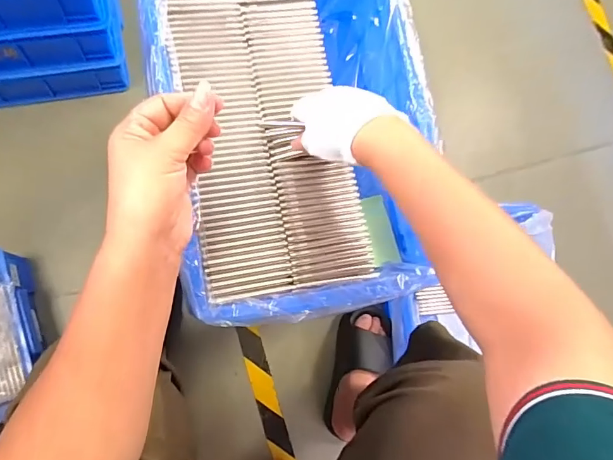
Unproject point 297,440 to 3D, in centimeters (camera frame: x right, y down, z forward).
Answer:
(-2.3, 39.8, 80.7)

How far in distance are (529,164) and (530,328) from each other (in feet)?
2.865

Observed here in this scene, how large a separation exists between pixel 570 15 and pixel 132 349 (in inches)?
48.56

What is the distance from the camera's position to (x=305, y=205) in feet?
1.602

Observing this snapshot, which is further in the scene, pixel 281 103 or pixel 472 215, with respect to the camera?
pixel 281 103

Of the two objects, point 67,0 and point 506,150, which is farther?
point 506,150

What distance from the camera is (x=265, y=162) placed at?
0.486m

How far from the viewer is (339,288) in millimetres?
462

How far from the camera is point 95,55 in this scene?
72.8 centimetres

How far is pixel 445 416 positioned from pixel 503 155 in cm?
85.2

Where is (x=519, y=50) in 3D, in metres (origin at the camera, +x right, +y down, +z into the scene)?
(0.503, -0.430, 1.129)

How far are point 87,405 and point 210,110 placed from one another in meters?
0.216

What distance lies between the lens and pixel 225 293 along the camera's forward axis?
1.439ft

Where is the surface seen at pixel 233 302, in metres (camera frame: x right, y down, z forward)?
(-0.076, 0.073, 0.427)

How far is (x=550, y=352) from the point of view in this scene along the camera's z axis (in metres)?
0.315

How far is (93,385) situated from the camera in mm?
264

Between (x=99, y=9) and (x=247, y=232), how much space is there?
46.7 centimetres

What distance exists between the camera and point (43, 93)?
0.779 m

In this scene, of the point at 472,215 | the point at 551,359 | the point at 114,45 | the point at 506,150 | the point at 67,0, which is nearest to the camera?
the point at 551,359

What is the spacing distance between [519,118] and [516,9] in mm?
274

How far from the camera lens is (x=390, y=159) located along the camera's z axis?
1.221 feet

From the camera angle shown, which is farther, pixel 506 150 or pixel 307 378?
pixel 506 150

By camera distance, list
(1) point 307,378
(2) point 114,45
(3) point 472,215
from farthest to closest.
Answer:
(1) point 307,378
(2) point 114,45
(3) point 472,215
